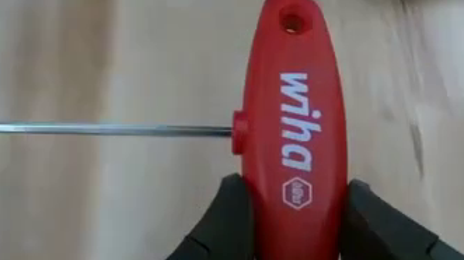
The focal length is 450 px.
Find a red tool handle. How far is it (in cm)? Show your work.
Pixel: (289, 137)
Opposite edges: (233, 149), (345, 143)
Span in the image = √((345 − 233)² + (149 − 143)²) = 112 px
Physical span ≈ 2.6 cm
Depth = focal length × physical span / span in the image = 450 × 2.6 / 112 = 10.4 cm
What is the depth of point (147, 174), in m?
0.140
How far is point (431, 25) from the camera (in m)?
0.233
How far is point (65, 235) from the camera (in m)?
0.124
